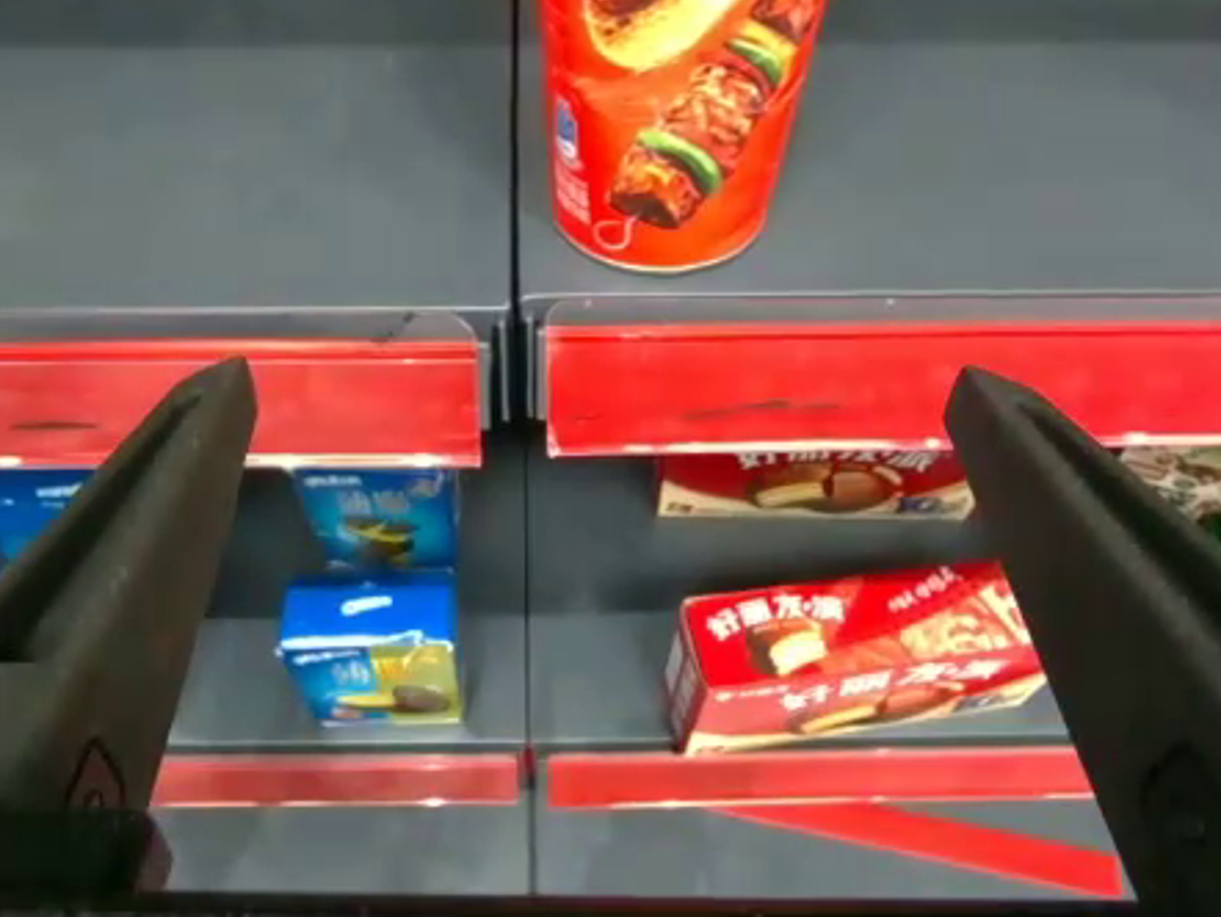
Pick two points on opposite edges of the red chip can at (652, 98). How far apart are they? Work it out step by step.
Actual size ≈ 6.6 cm
Edges: (545, 98), (799, 98)
Size in the image = 799 − 545 = 254 px
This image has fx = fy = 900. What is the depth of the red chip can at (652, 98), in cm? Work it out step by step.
Depth = focal length × actual size / size in the image = 900 × 6.6 / 254 = 23.4 cm
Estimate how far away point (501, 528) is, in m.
0.645
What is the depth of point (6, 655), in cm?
7.7
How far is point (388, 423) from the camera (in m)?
0.263
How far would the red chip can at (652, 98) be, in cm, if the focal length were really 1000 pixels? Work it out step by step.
Depth = focal length × actual size / size in the image = 1000 × 6.6 / 254 = 26.0 cm
